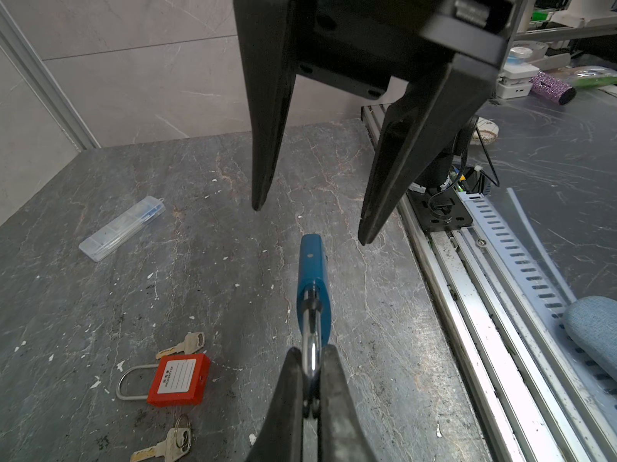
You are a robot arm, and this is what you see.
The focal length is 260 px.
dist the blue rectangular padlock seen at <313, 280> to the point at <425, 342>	226 millimeters.
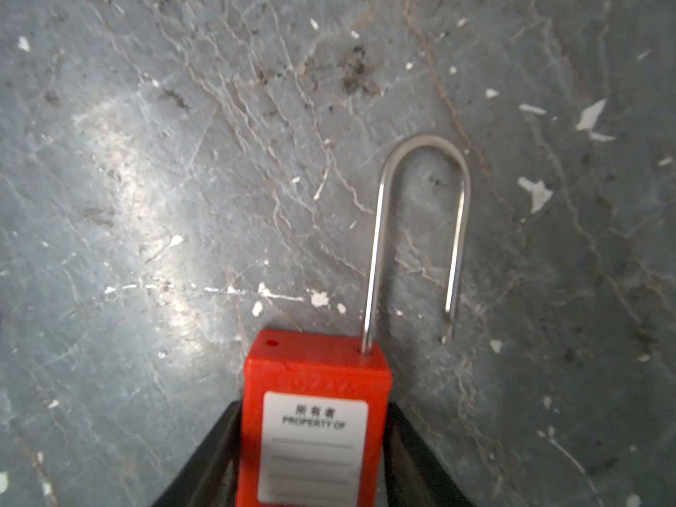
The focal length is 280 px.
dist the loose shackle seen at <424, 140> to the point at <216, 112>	61 millimeters.
